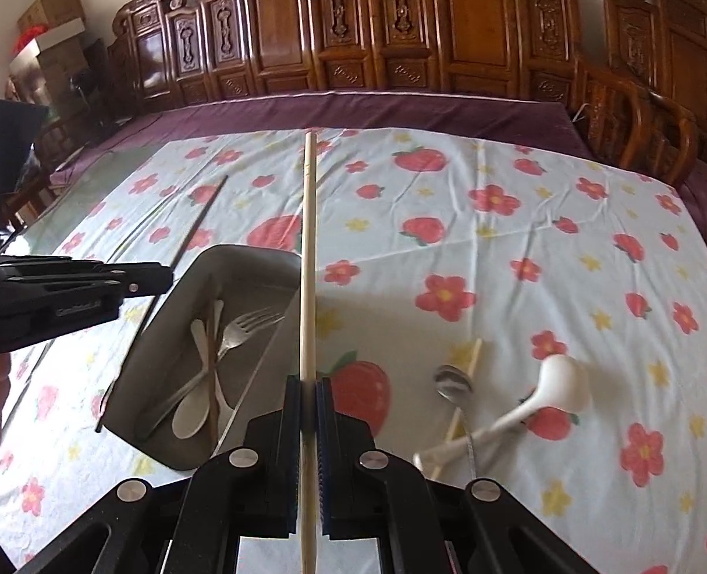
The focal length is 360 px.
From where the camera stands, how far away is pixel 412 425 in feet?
0.829

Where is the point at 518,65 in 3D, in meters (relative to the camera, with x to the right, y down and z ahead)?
(0.541, -0.690, 0.883)

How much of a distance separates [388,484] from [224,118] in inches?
49.60

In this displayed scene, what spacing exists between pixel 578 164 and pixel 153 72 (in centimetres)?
173.3

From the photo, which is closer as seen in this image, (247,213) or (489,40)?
(247,213)

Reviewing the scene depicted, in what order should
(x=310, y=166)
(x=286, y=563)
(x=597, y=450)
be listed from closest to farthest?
(x=310, y=166) < (x=286, y=563) < (x=597, y=450)

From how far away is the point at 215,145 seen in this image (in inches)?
25.52

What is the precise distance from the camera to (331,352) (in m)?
0.303

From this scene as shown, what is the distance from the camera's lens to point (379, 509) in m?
0.067

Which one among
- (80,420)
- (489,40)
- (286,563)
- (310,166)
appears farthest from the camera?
(489,40)

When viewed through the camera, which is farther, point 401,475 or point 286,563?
point 286,563

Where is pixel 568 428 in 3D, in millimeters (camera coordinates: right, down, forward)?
(174, 107, 230)

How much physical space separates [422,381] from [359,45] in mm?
1156

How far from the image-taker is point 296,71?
113.6 centimetres

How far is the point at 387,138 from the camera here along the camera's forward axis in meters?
0.563

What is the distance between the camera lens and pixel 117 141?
120.0cm

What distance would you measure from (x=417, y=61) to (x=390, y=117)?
12.81 inches

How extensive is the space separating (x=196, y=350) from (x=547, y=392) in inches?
12.12

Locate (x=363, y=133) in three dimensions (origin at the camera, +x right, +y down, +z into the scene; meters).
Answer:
(0.023, -0.266, 0.585)

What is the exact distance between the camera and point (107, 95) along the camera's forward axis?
1.330 meters

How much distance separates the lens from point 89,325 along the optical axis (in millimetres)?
128

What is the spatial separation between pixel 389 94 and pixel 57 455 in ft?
3.877

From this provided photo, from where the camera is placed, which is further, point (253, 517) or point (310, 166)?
point (310, 166)
